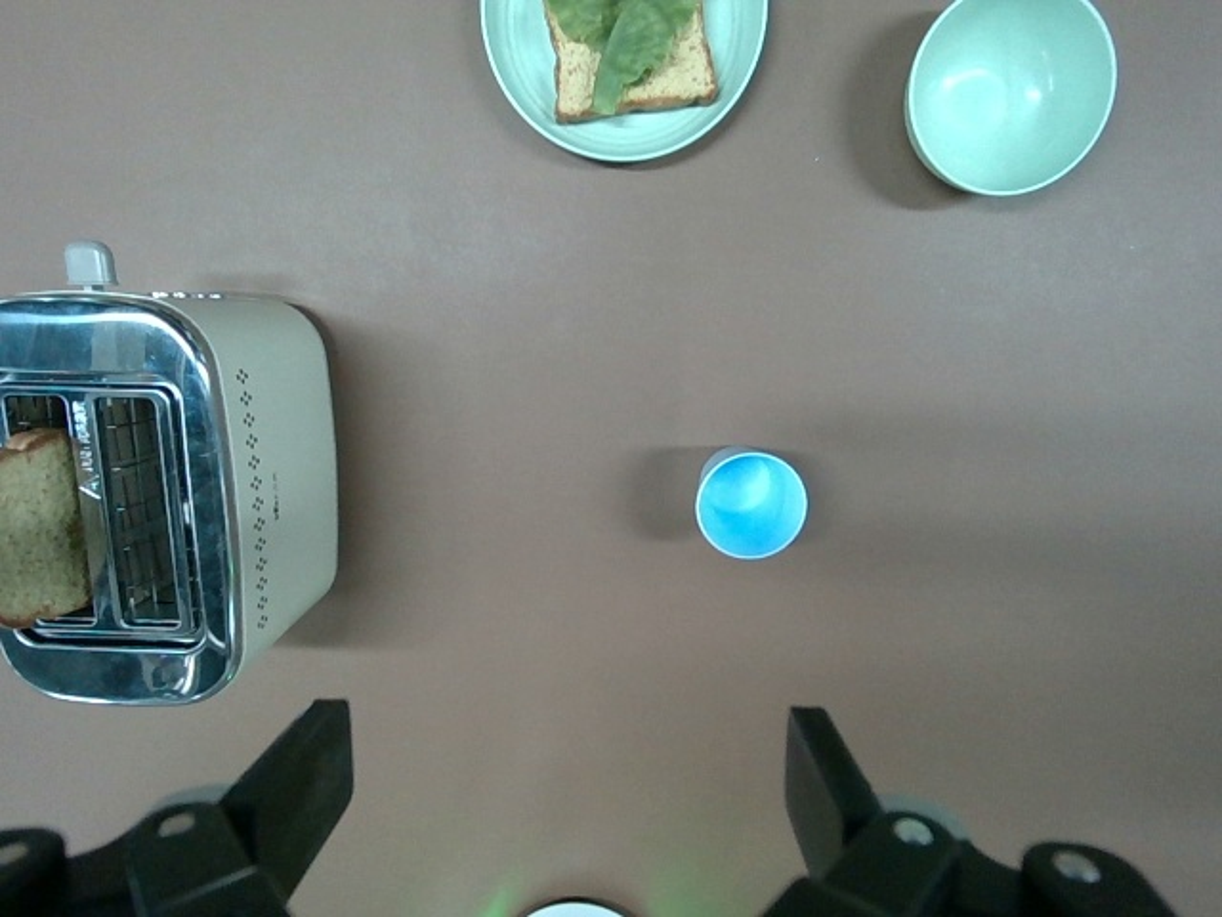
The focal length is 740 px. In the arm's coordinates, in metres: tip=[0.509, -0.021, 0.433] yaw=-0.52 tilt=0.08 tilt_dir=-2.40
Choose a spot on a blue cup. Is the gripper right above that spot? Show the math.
Blue cup: at (749, 495)
Where the gripper would land: (617, 453)
Offset right in the picture: about 0.105 m
Offset up in the picture: about -0.035 m
Picture right, in the arm's axes = (cos(yaw), sin(yaw)) = (cos(-0.52), sin(-0.52)) = (0.868, -0.497)
Picture up, in the arm's axes = (-sin(yaw), cos(yaw)) = (0.497, 0.868)
Move = offset right * picture right + offset up * picture up = 0.105 * (0.868, -0.497) + (-0.035) * (0.497, 0.868) = (0.074, -0.083) m
New position = tip + move = (0.509, -0.021) + (0.074, -0.083) = (0.583, -0.104) m
Distance to move = sqrt(0.074^2 + (-0.083)^2) = 0.111 m
Lined up (within 0.02 m)? 0.111 >= 0.02, so no
